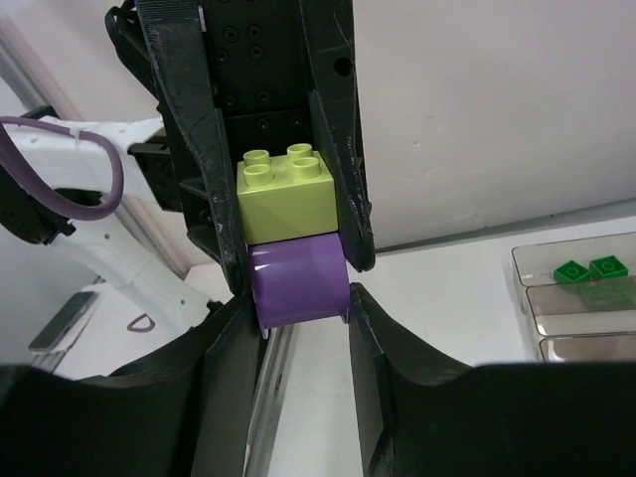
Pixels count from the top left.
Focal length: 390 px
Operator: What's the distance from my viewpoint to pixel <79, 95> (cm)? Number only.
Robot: 67.3
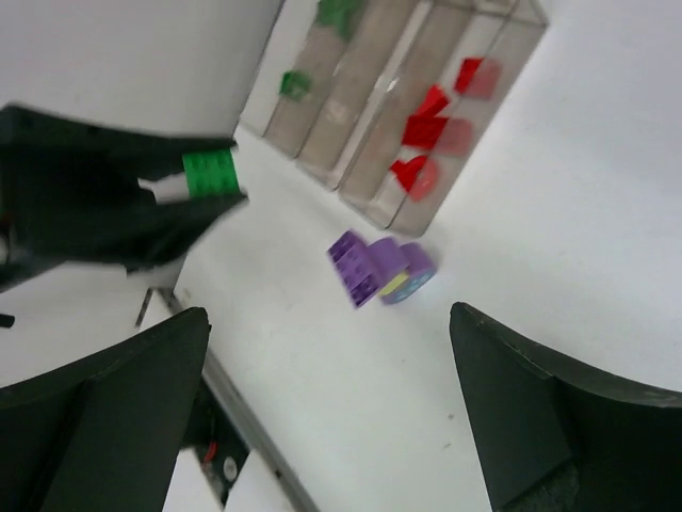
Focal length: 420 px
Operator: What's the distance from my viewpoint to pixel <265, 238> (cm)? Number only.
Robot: 60.4
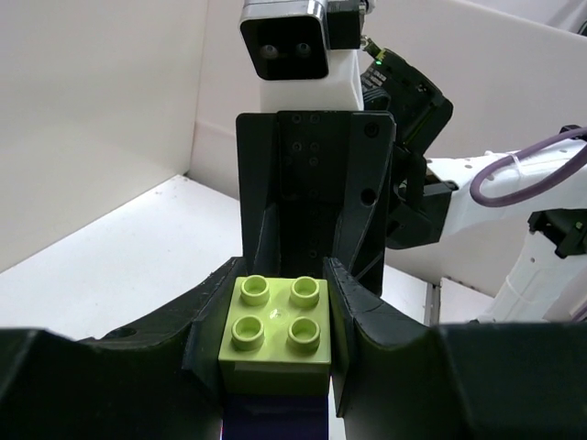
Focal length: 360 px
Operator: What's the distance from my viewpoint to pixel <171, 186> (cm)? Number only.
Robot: 90.8
